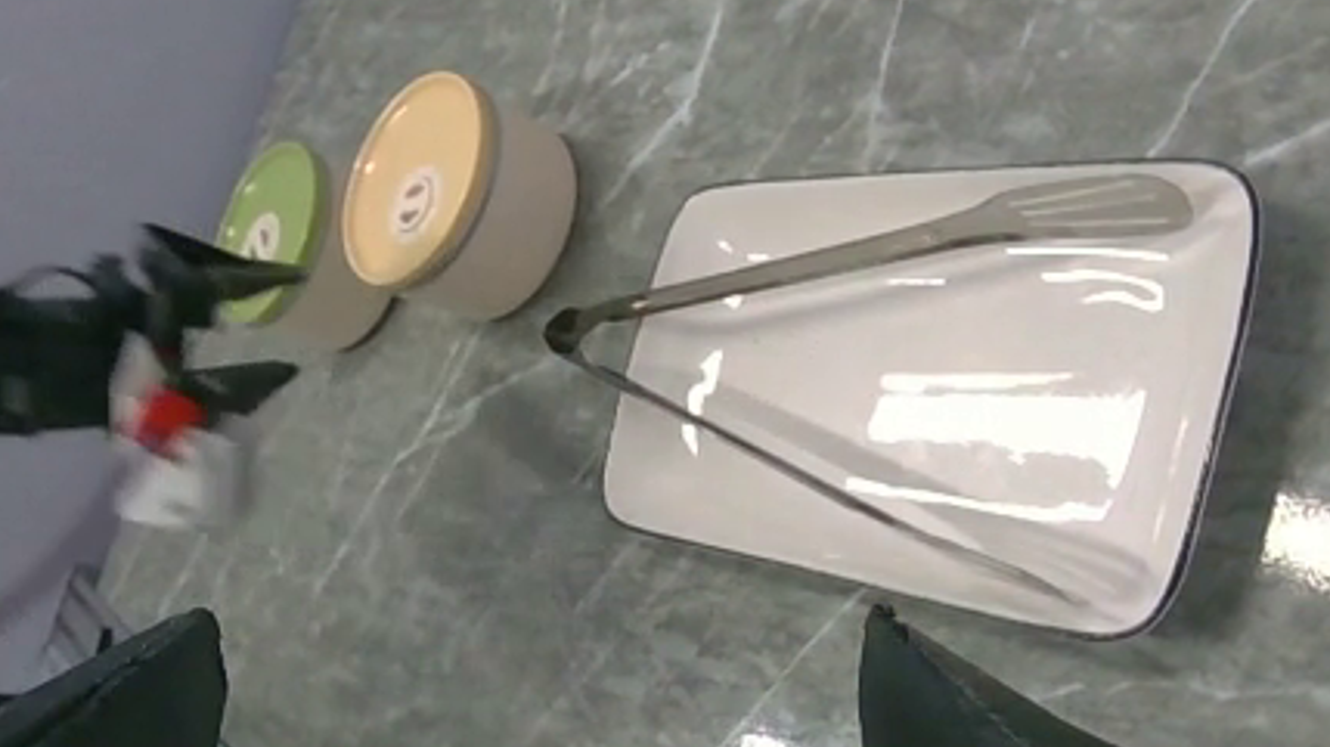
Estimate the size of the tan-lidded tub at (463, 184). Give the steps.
Real span ≈ 10.2 cm
Edges: (420, 300), (497, 107)
Apparent span = √((497 − 420)² + (300 − 107)²) = 208 px
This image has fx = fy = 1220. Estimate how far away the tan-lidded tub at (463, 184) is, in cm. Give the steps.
Distance from the camera = focal length × real span / apparent span = 1220 × 10.2 / 208 = 59.8 cm
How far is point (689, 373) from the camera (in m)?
0.520
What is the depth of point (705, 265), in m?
0.522
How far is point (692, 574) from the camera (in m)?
0.529
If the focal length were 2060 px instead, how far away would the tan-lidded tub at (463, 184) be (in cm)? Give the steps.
Distance from the camera = focal length × real span / apparent span = 2060 × 10.2 / 208 = 101.0 cm
